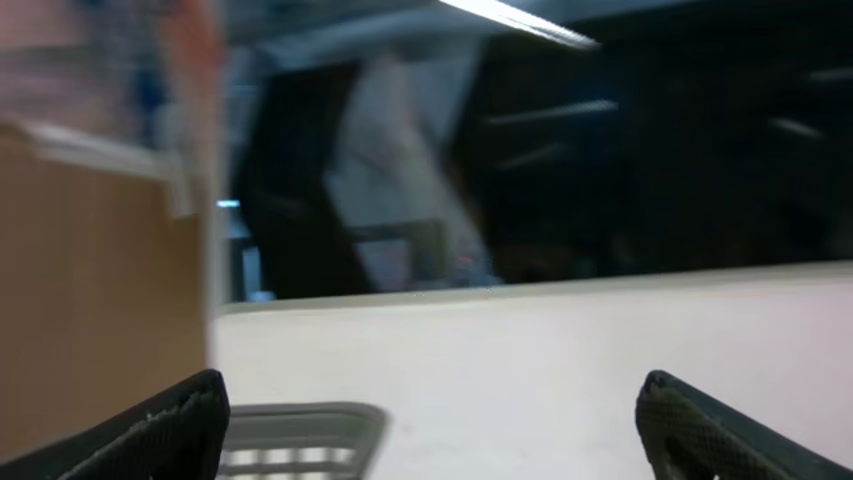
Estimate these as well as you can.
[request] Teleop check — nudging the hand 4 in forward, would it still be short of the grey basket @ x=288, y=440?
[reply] yes
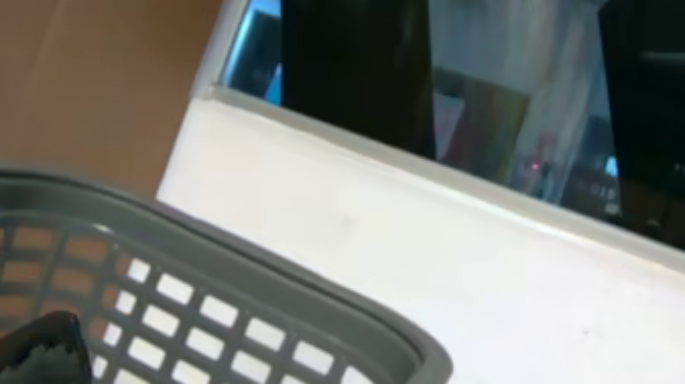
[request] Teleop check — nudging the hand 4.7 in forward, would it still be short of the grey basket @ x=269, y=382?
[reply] yes
